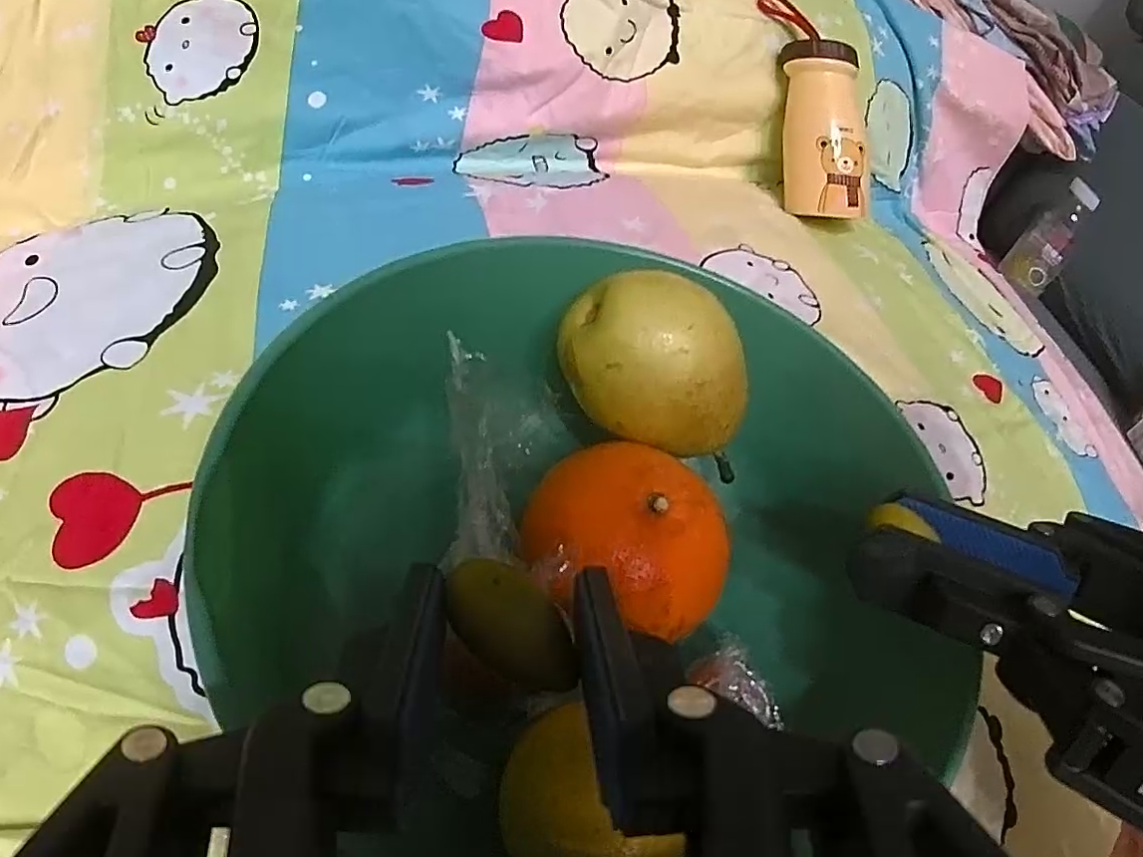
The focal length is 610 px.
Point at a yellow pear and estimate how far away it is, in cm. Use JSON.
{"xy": [655, 364], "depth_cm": 17.0}
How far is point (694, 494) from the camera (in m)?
0.174
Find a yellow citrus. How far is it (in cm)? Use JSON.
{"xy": [575, 817], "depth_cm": 11.3}
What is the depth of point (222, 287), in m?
0.262
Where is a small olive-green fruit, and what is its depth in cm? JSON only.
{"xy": [510, 628], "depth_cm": 11.0}
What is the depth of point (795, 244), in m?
0.371
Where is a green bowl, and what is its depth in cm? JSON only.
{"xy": [236, 428], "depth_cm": 12.8}
